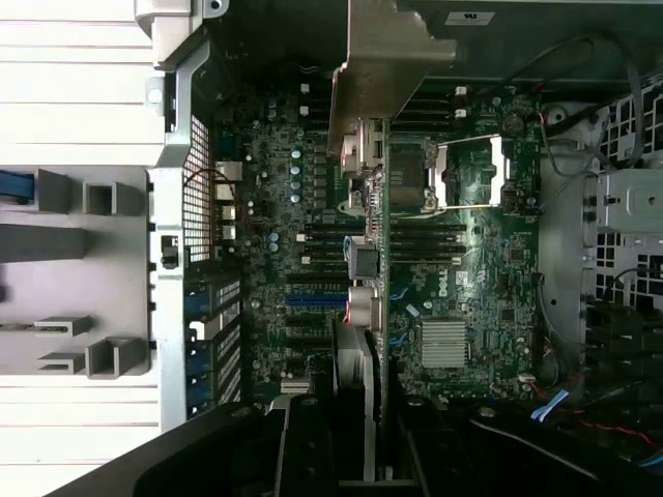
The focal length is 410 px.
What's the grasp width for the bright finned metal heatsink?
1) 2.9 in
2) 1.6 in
2
